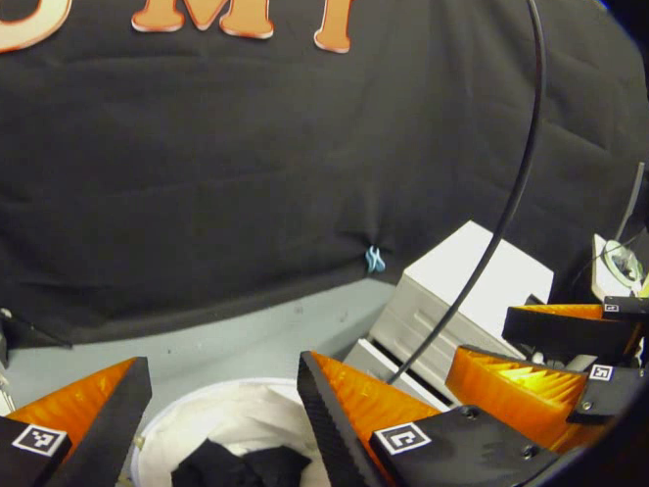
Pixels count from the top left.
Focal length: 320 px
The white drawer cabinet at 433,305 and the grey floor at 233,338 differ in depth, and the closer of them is the white drawer cabinet.
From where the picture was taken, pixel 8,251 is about 48.9 centimeters away.
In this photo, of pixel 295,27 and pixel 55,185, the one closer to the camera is pixel 55,185.
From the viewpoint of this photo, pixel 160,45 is 45.9 centimeters away.
